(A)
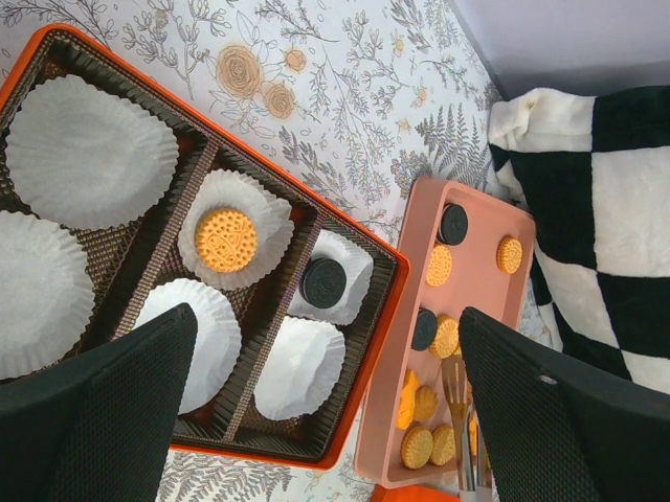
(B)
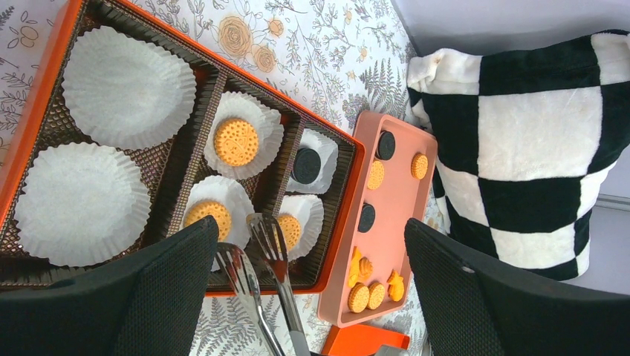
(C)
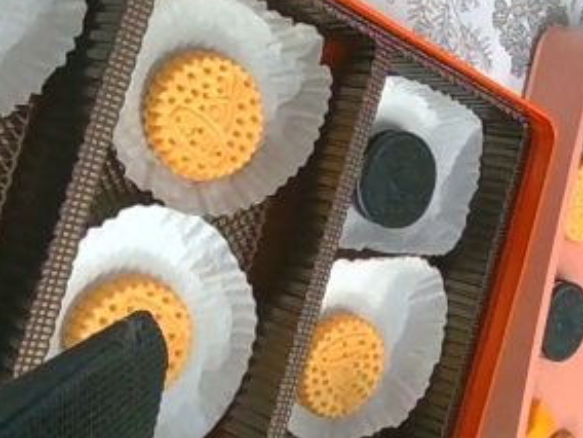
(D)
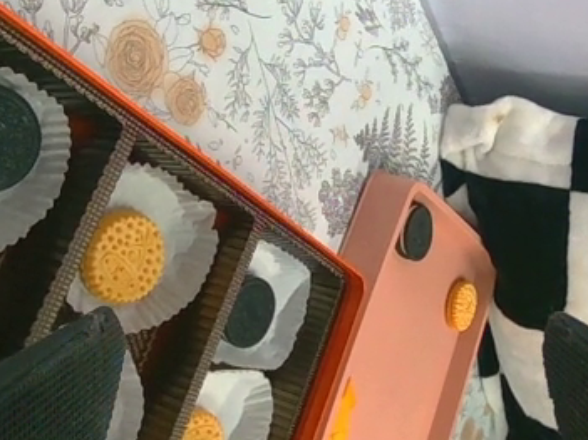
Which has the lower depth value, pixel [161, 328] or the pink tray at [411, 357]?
Pixel [161, 328] is closest.
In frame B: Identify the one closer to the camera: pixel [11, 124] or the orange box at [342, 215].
It's pixel [11, 124].
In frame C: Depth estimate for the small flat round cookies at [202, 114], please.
Close to 0.343 metres.
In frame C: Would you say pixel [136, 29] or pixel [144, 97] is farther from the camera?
It's pixel [144, 97].
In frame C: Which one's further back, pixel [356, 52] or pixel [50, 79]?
I'd go with pixel [356, 52].
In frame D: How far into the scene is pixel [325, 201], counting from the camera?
About 0.533 metres from the camera.
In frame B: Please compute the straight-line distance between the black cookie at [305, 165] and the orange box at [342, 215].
I'd say 0.081 metres.
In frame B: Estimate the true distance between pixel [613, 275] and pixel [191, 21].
Estimated: 1.035 metres.
